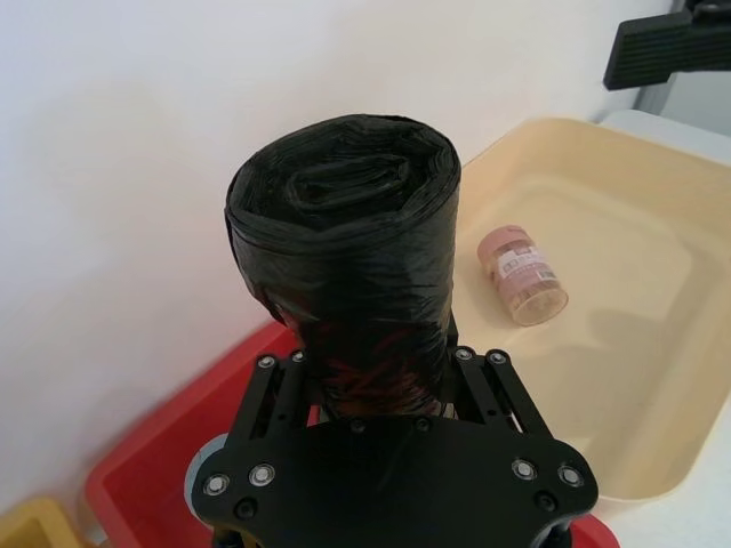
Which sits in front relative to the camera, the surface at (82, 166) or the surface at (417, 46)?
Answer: The surface at (82, 166), it seems.
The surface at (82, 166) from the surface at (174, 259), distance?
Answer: roughly 6.8 cm
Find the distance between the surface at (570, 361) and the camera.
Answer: The camera is 36.7 cm from the surface at (570, 361).
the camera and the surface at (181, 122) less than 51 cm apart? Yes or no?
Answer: Yes.
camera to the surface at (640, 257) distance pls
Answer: It's about 43.8 cm away.
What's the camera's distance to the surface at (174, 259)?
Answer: 24.2 cm, roughly.
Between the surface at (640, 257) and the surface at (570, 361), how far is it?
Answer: The distance is about 15.3 cm.
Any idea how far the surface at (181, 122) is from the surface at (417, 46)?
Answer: It comes to 18.2 cm.
